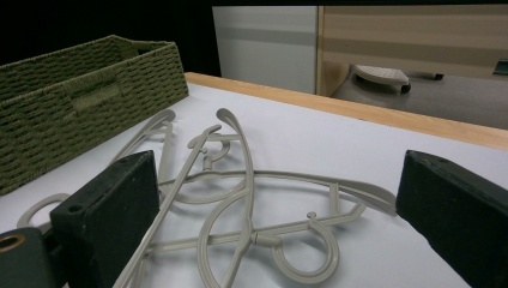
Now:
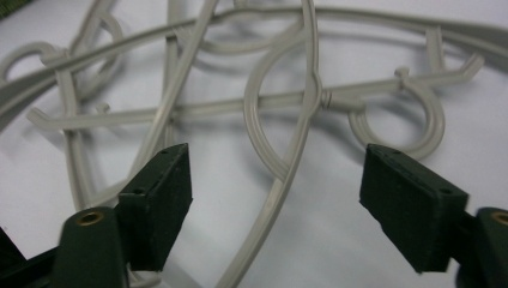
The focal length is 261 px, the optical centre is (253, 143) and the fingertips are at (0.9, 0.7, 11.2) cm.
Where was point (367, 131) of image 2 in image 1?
[283, 261]
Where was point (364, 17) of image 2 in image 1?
[290, 176]
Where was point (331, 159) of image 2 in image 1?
[262, 282]
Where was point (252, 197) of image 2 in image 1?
out of view
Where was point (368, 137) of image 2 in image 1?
[284, 266]
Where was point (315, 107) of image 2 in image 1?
[245, 244]
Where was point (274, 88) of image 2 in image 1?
[227, 227]
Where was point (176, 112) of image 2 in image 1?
[151, 248]
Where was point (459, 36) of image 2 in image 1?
[350, 188]
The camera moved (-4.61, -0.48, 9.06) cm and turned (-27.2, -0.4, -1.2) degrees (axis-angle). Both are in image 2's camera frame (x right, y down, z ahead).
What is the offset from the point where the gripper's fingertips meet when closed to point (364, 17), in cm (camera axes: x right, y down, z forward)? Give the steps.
Same point in image 1: (290, 176)
Lens distortion: small
With the camera's turn undone = (290, 176) rotated by (27.2, 0.4, 1.2) degrees = (295, 49)
Disparity in x = 295 - 364 = -69 px
Pixels from centre = 295 - 253 = 42 px
Depth = (focal length × move right - pixels from centre × move ahead) / disparity = (261 × (-4.61) - 42 × 9.06) / (-69) = (-1203.21 - 380.52) / (-69) = -1583.73 / (-69) = 23.0 cm
Right of the camera ≈ 9.9 cm
Down from the camera ≈ -11.2 cm
Offset = (right, down, depth) - fingertips = (9.9, -11.2, 23.0) - (0.9, 0.7, 11.2) = (9.0, -11.9, 11.8) cm
Would the fingertips close on that exact spot? no
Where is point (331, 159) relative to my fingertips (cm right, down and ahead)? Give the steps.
Same point in image 1: (262, 282)
Lens distortion: small
With the camera's turn undone = (262, 282) rotated by (27.2, 0.4, 1.2) degrees = (261, 147)
Disparity in x = 261 - 331 = -70 px
Pixels from centre = 261 - 253 = 8 px
Depth = (focal length × move right - pixels from centre × move ahead) / disparity = (261 × (-4.61) - 8 × 9.06) / (-70) = (-1203.21 - 72.48) / (-70) = -1275.69 / (-70) = 18.2 cm
Right of the camera = (x - centre x) × depth / focal length = (331 - 253) × 18.2 / 261 = 5.4 cm
Down from the camera = (y - centre y) × depth / focal length = (159 - 143) × 18.2 / 261 = 1.1 cm
Offset = (right, down, depth) - fingertips = (5.4, 1.1, 18.2) - (0.9, 0.7, 11.2) = (4.5, 0.4, 7.0) cm
Would the fingertips close on that exact spot? no
